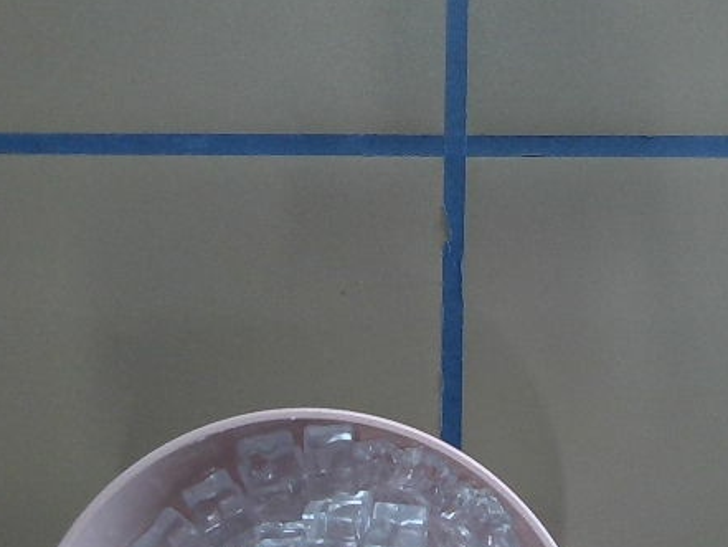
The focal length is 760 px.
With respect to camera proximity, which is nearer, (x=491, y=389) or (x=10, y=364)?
(x=491, y=389)

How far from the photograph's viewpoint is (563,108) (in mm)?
351

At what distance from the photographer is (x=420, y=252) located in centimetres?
35.5

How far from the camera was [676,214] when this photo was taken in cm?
34.3

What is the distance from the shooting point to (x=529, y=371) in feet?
1.14

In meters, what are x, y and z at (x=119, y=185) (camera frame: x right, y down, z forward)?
(-0.114, -0.041, 0.372)

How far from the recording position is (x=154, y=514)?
0.31 m

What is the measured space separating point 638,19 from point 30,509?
365 mm

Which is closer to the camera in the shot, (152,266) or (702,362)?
(702,362)

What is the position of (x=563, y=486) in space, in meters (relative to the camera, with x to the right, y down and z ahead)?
(0.092, 0.099, 0.343)

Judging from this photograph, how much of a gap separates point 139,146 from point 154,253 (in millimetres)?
51

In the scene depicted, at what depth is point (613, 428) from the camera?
342 millimetres

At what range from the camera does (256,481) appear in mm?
305

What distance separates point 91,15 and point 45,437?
199 mm

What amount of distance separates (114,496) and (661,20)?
30.6 centimetres

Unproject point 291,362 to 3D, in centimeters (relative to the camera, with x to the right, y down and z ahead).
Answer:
(-3.4, 4.2, 35.9)

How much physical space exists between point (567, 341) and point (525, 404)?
0.114 feet

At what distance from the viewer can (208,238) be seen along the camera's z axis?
366 mm

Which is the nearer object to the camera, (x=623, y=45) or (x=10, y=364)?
(x=623, y=45)

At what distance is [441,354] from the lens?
0.35m

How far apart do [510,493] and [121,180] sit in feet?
0.77
